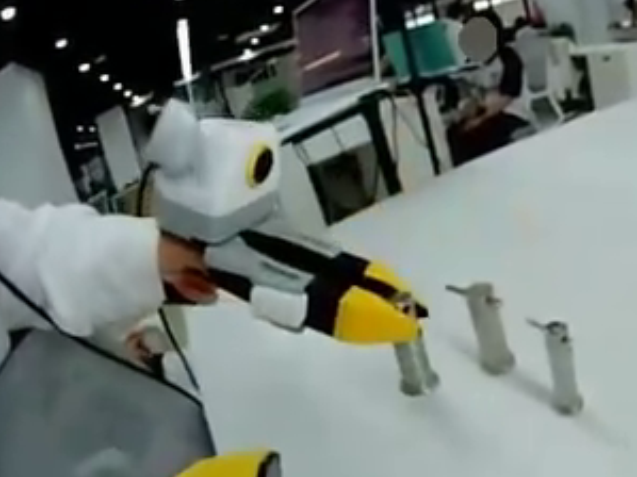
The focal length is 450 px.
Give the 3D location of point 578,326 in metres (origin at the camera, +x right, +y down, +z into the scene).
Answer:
(0.187, 0.066, 0.285)

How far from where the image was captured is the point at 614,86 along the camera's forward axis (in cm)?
274.7

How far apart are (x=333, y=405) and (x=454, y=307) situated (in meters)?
0.139

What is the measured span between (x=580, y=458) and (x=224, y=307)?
0.474 metres

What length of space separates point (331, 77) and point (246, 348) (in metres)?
0.632

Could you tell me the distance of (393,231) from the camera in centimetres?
60.7

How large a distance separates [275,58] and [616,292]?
5565 mm

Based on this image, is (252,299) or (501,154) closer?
(252,299)

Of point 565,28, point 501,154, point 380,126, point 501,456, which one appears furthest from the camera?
point 565,28

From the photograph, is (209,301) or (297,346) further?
(297,346)

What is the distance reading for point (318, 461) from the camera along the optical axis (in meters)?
0.278

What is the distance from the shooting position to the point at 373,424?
0.288 m

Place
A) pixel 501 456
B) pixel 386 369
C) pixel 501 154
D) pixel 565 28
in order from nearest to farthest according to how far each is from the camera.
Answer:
pixel 501 456, pixel 386 369, pixel 501 154, pixel 565 28

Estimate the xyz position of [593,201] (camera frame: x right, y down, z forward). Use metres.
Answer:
(0.323, -0.049, 0.464)

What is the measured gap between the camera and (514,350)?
295 mm

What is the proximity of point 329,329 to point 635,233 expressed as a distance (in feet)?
1.076

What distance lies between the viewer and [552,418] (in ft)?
0.736

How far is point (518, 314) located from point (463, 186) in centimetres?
37.9

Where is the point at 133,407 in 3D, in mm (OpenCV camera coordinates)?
(-164, 129, 334)

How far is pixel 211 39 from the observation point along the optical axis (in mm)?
5131

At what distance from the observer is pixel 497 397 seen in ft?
0.859

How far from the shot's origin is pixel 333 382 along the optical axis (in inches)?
13.83

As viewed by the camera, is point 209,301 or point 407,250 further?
point 407,250
